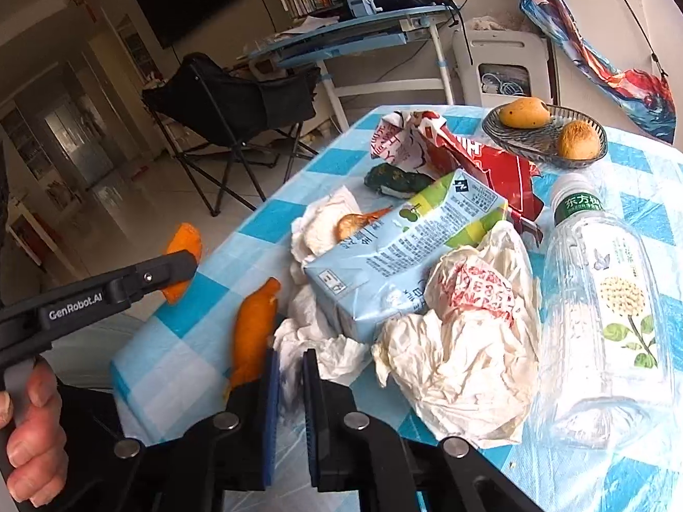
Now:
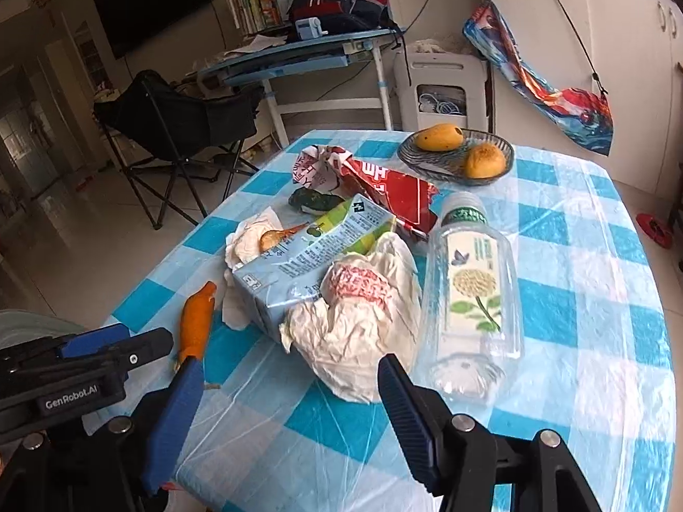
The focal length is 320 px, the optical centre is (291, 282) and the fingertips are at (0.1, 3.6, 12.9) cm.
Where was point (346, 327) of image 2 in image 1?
[467, 355]
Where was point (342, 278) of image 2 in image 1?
[459, 282]
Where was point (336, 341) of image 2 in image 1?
[453, 375]
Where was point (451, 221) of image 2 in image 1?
[573, 209]
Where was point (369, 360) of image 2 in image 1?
[492, 399]
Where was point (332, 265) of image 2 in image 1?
[440, 263]
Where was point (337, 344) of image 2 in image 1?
[454, 378]
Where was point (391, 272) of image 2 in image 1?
[513, 275]
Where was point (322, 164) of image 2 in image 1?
[407, 134]
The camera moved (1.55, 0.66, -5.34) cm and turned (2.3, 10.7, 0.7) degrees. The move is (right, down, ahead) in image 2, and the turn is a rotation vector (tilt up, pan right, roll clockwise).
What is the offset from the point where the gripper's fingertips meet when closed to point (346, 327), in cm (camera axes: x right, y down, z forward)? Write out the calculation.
In image 1: (467, 355)
Lens distortion: too large to triangulate
Estimated depth ≈ 16.1 cm
Right of the camera = (x − centre x) × depth ÷ focal length = (346 − 291) × 16.1 ÷ 320 = 2.8 cm
Down from the camera = (y − centre y) × depth ÷ focal length = (327 − 282) × 16.1 ÷ 320 = 2.3 cm
From the fingertips = (right, down, depth) − fingertips = (2.8, 2.3, 16.1) − (0.1, 3.6, 12.9) = (2.7, -1.3, 3.2) cm
Between the fingers? no
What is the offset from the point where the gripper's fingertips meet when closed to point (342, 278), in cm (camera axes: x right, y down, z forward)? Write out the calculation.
In image 1: (459, 282)
Lens distortion: too large to triangulate
Estimated depth ≈ 17.8 cm
Right of the camera = (x − centre x) × depth ÷ focal length = (342 − 291) × 17.8 ÷ 320 = 2.8 cm
Down from the camera = (y − centre y) × depth ÷ focal length = (278 − 282) × 17.8 ÷ 320 = -0.2 cm
From the fingertips = (right, down, depth) − fingertips = (2.8, -0.2, 17.8) − (0.1, 3.6, 12.9) = (2.7, -3.8, 4.9) cm
Between the fingers? no
